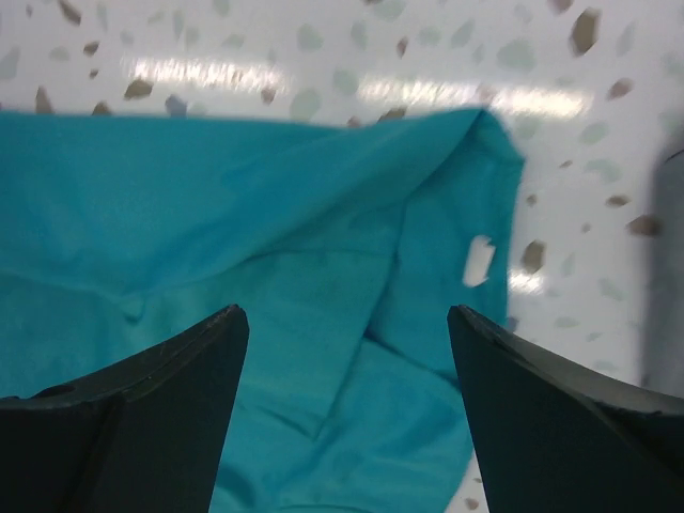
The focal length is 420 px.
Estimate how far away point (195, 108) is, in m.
0.25
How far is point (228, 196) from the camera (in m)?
0.26
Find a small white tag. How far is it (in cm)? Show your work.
Position in the image: (481, 253)
Endpoints: (471, 287), (485, 236)
Size in pixels = √((485 − 471)² + (287 − 236)²) = 53 px
True size ≈ 3.2 cm
Depth = focal length × true size ÷ size in pixels = 420 × 3.2 ÷ 53 = 25.4 cm
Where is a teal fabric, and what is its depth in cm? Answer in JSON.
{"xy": [143, 224], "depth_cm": 27.0}
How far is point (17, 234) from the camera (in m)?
0.28
